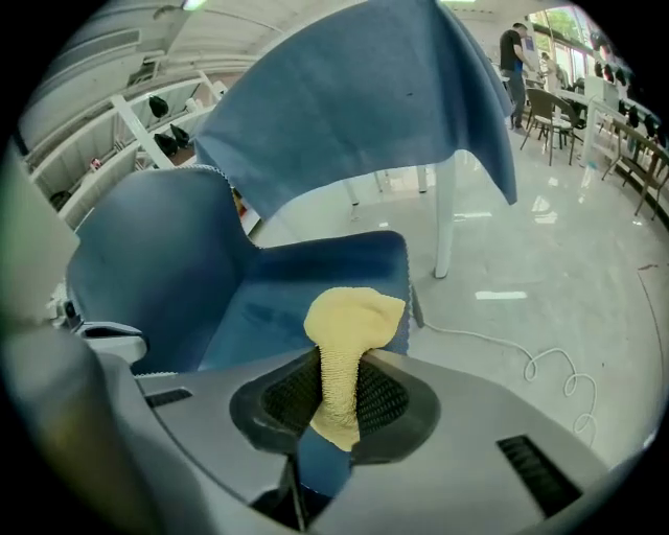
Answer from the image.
how far away is point (x=201, y=196) from the camera in this shot
Report lengths in mm. Digits only. 276
Can the camera see the seat right now? Write 1 for yes and 0 for no. 1
Tell me how far it is between point (x=255, y=331) and point (x=292, y=147). Report lengths in mm. Digits only. 388
camera to the cloth at (x=350, y=323) longer than camera to point (x=383, y=242)? Write 1 for yes and 0 for no. If it isn't there, say "none". 0
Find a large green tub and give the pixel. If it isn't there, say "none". none
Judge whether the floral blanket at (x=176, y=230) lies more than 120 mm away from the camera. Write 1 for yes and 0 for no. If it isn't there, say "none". none
At which pixel can you see a white leg, and how far away, in mm? If it isn't there, say "none". (x=444, y=221), 384 mm
